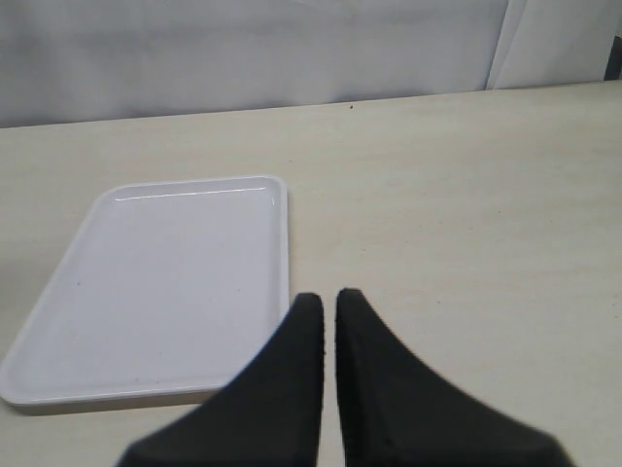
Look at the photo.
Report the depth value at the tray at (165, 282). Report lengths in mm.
around 412 millimetres
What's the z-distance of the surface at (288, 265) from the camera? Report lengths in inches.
around 16.2 inches
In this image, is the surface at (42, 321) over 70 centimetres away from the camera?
no
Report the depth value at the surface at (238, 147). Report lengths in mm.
around 622 millimetres
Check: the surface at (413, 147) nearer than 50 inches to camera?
yes
